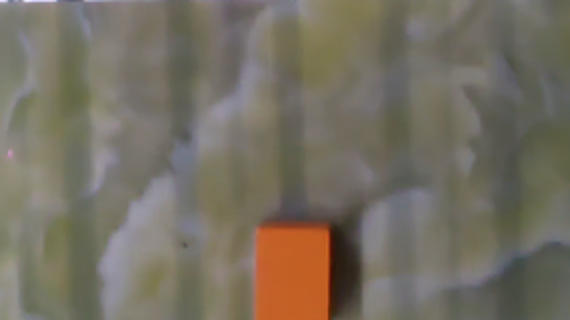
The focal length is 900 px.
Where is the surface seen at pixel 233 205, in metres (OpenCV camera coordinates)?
(-0.019, 0.017, 0.343)

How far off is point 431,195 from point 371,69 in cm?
5.2

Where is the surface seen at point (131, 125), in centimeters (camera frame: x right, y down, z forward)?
(-5.8, -1.3, 34.3)

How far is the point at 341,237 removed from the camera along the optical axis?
341mm

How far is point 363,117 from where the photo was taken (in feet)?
1.10

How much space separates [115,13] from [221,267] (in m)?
0.10

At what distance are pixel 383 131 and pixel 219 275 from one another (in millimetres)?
82

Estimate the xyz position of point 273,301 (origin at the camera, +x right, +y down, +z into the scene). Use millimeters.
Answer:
(-4, 50, 329)

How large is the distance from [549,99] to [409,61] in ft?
0.18

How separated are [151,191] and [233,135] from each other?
0.122 ft

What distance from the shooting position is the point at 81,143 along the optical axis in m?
0.34

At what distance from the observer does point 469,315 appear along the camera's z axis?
33.9 centimetres

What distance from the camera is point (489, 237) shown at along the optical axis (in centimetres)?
33.6

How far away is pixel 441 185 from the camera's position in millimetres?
336

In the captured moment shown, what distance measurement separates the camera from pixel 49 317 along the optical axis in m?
0.35

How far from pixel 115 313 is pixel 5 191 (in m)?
0.06

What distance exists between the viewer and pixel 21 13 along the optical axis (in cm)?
34.2

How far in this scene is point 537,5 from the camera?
1.074 feet
